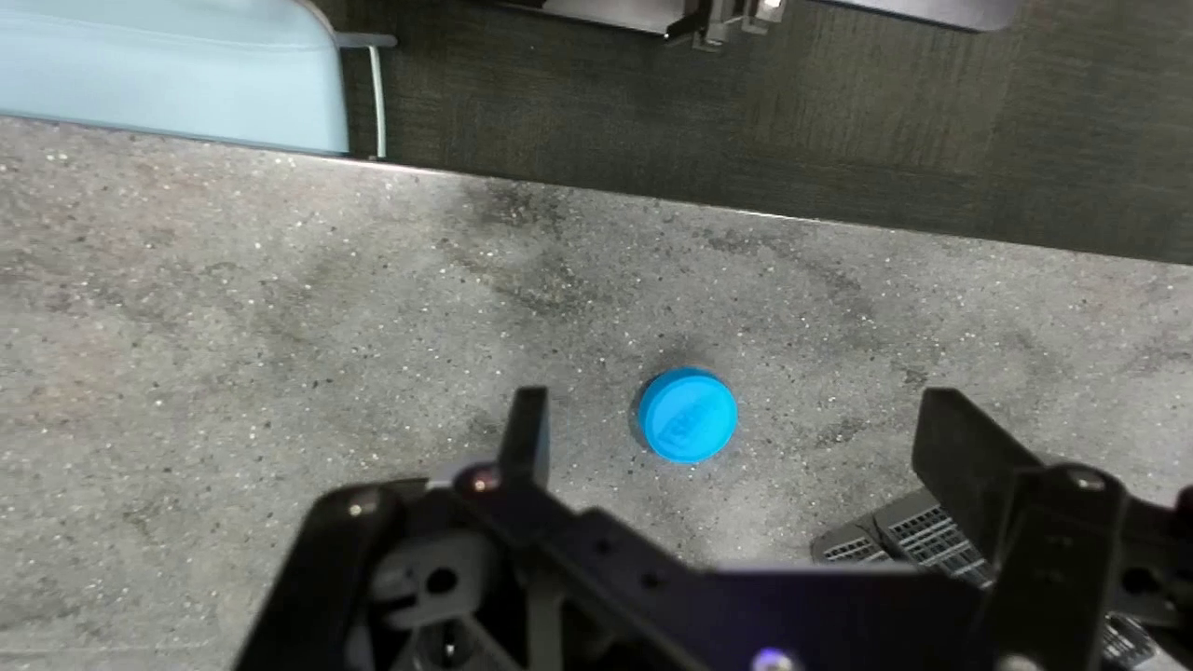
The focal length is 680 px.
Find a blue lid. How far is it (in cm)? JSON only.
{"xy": [689, 415], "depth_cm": 51.6}
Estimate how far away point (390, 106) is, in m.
1.247
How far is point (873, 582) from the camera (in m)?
0.094
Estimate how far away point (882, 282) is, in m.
0.535
